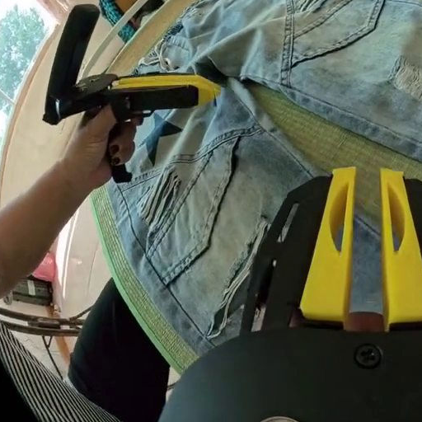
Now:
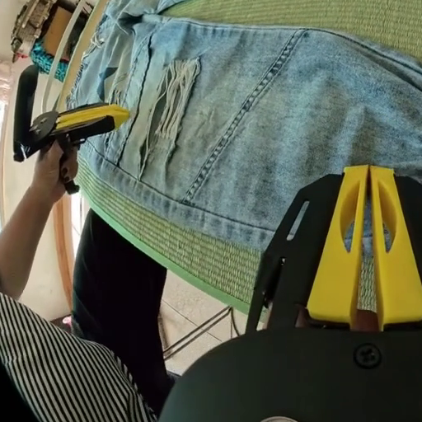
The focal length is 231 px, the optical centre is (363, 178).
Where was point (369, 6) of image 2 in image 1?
out of view
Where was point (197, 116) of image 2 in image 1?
hidden
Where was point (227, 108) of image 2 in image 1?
hidden
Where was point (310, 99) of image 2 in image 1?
out of view
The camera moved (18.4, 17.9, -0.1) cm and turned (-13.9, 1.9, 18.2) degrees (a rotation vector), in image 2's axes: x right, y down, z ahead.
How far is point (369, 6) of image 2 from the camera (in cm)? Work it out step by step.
In image 1: out of view, so can't triangulate
Estimated depth: about 20.5 cm
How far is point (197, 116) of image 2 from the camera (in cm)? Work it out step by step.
In image 1: hidden, so can't triangulate
Estimated depth: about 22.0 cm
